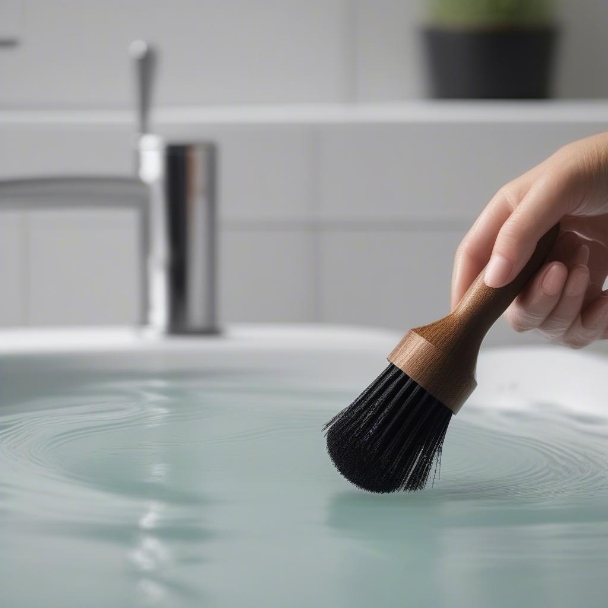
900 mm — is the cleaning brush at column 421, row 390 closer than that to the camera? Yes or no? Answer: yes
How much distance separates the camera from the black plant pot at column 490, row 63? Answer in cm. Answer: 107.7 cm or so.
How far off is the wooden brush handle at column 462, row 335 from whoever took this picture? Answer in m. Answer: 0.573 m.
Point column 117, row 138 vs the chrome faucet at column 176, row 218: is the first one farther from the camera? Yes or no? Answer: yes
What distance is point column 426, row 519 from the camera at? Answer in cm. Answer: About 52.9 cm.
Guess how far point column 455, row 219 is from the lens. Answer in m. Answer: 1.049 m or so.
